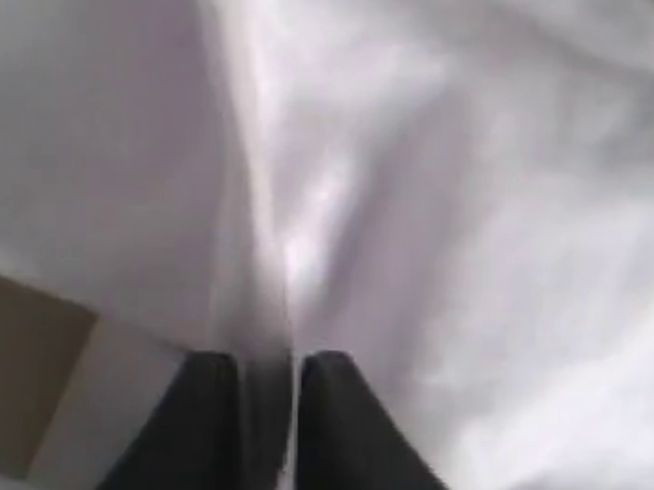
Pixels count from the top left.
Need depth of point (x=311, y=176) from the camera. Use mm. Number only.
Answer:
157
Need depth of point (x=140, y=0) from the camera. Use mm. Number only.
Answer:
145
Need depth of point (x=479, y=66) from the camera. Use mm. Number only.
Answer:
166
